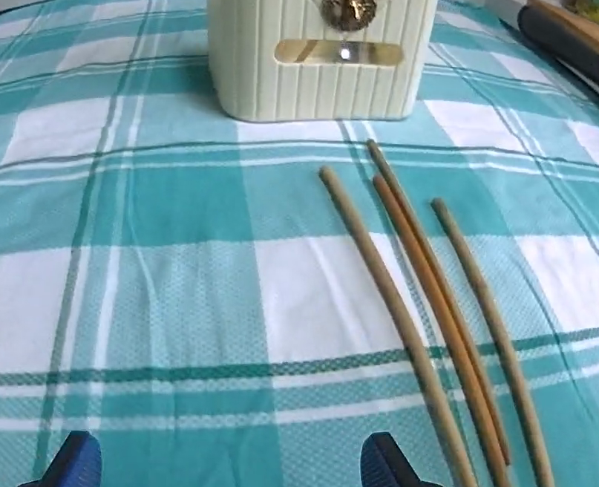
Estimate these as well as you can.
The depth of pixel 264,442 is 6.5 inches.
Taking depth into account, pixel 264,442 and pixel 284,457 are 0.4 inches apart.
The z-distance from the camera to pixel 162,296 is 8.2 inches.
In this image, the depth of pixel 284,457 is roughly 6.3 inches.
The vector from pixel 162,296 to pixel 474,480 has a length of 6.4 inches.
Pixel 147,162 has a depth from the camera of 11.1 inches.
